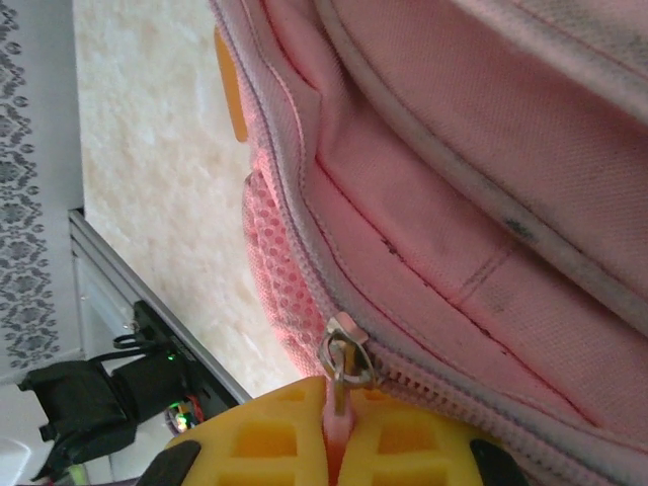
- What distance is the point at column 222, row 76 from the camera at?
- 26.1 centimetres.
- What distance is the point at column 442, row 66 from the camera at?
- 12.7 centimetres.
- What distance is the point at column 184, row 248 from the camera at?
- 38.2 centimetres.
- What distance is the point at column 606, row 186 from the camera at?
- 11.0 centimetres.
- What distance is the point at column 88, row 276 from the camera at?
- 59.5 centimetres.
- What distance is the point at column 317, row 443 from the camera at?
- 6.3 centimetres.
